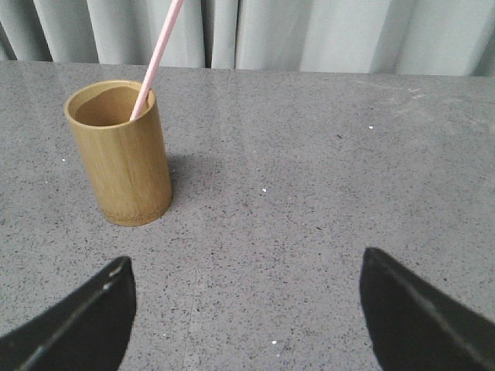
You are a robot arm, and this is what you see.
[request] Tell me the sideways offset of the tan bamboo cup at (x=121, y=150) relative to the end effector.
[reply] 11.2 centimeters left.
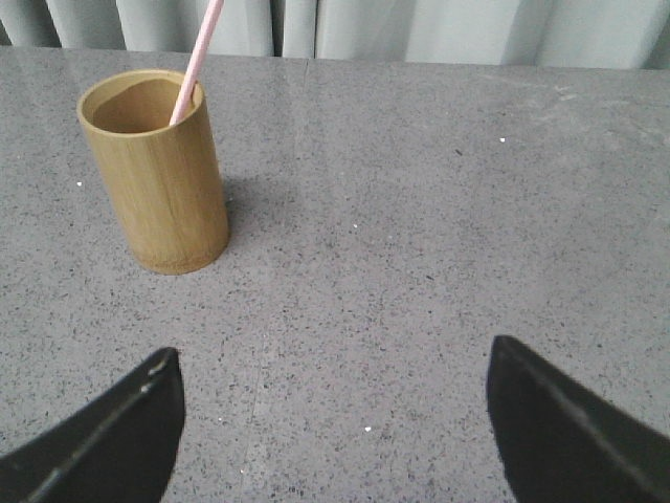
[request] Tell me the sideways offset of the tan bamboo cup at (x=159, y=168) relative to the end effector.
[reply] 11.3 centimeters left.
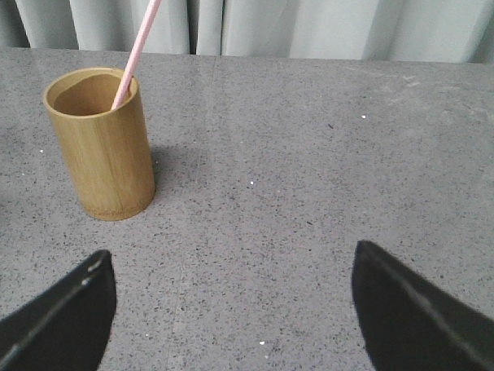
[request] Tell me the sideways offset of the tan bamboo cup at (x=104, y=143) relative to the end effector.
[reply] 11.0 centimeters left.
